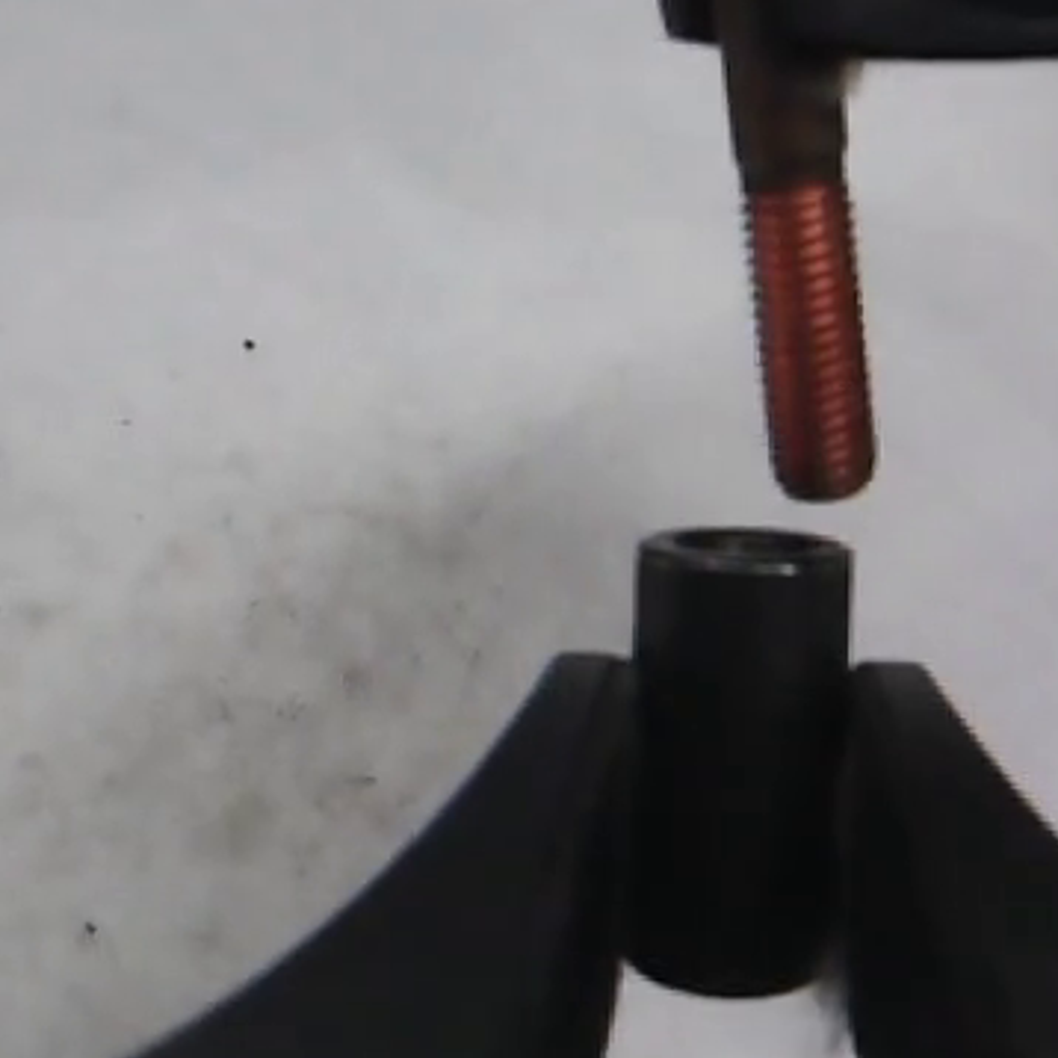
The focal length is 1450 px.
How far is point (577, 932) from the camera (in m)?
0.087
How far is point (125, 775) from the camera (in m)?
0.355
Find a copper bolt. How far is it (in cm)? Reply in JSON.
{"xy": [805, 350], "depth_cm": 11.7}
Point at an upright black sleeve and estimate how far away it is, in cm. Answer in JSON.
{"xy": [740, 749], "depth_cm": 11.0}
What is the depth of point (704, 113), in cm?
68.4
